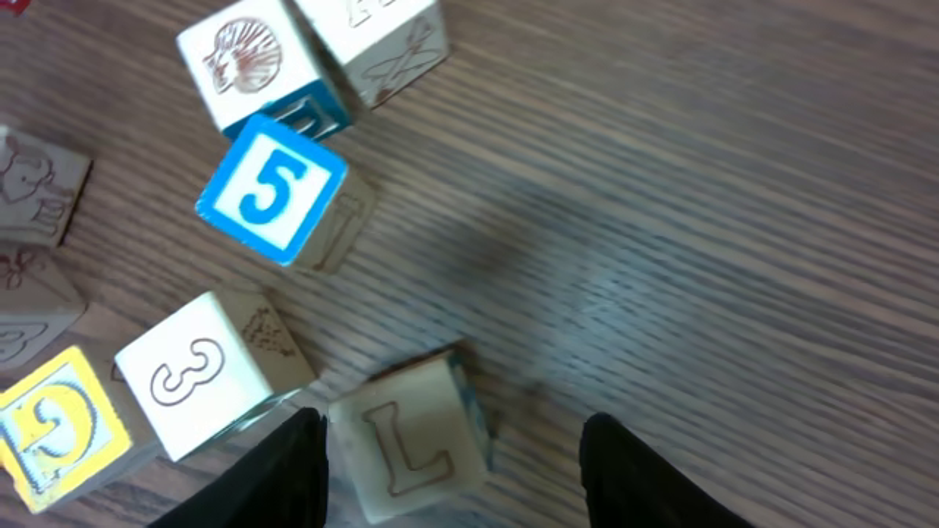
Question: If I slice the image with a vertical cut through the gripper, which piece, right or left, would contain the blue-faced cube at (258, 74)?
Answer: left

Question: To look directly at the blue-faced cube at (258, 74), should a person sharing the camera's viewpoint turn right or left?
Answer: left

